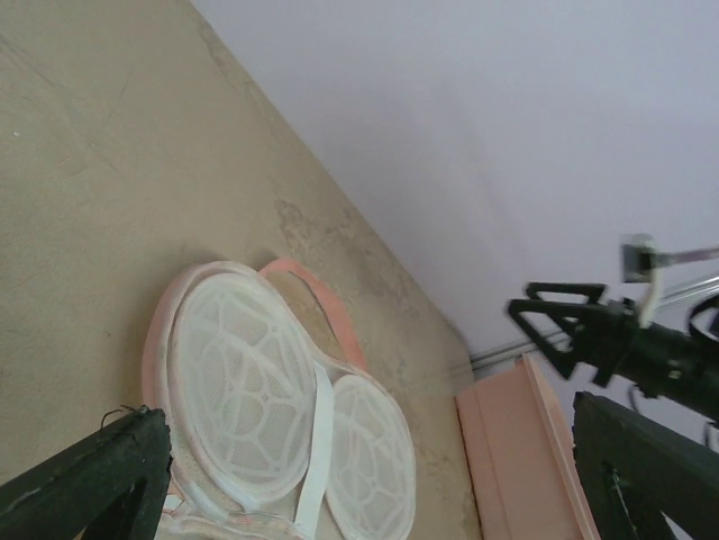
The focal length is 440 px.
Input: Figure out whether pixel [275, 125] or pixel [285, 468] is nearer the camera.
Output: pixel [285, 468]
Input: Pixel [363, 322] vs pixel [60, 199]: is the first one nearer the camera?
Output: no
Input: Which one is closer to the lens, pixel [361, 194] or pixel [288, 428], in this image?
Output: pixel [288, 428]
Input: what is distance between pixel [60, 199] and pixel [275, 125]
Output: 34.7 centimeters
Input: How far is pixel [285, 468] away from pixel [361, 194]?
Output: 47.0 centimeters
Input: Is the camera more than 100 centimeters away from pixel [691, 80]?
Output: no
Input: From pixel [691, 80], how far is pixel [363, 322]?
Output: 53.5 centimeters
